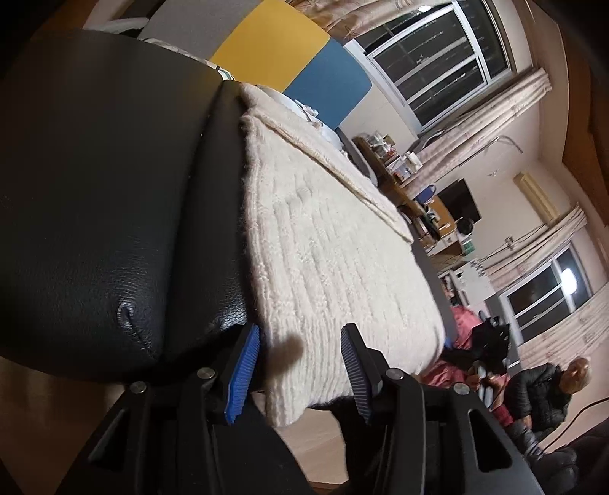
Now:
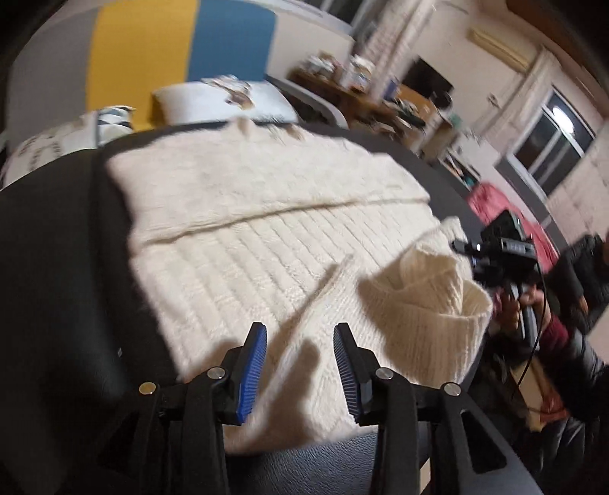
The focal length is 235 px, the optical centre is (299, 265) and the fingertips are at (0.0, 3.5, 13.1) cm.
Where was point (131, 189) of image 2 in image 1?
[257, 97]
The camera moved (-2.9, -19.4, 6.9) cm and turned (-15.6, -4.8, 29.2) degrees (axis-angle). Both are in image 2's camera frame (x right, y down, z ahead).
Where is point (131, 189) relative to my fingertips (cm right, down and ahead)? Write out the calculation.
Same point in image 1: (257, 97)
Lens distortion: too large to triangulate
Depth by eye ≈ 15.0 cm
Right of the camera ≈ -13.8 cm
Down from the camera ≈ -6.3 cm
From the fingertips = (right, down, depth) - fingertips = (-13.8, -6.3, 15.0) - (0.0, 3.5, 13.1) = (-13.8, -9.8, 1.9) cm
Between the fingers? no
